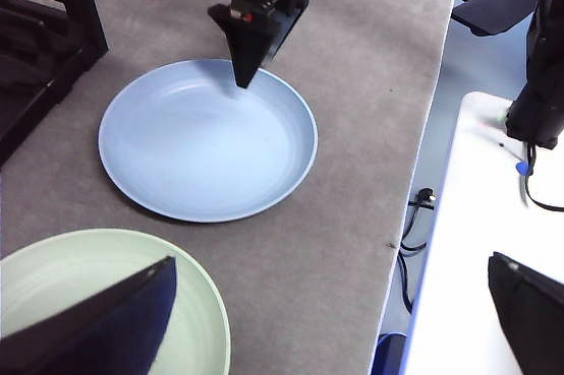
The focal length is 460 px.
**For the green plate at (55,272) to come early in a sideways sweep across the picture, which side should the sweep start on, left or right?**
left

**Should a person facing the camera turn left to look at the green plate at (55,272)?**
no

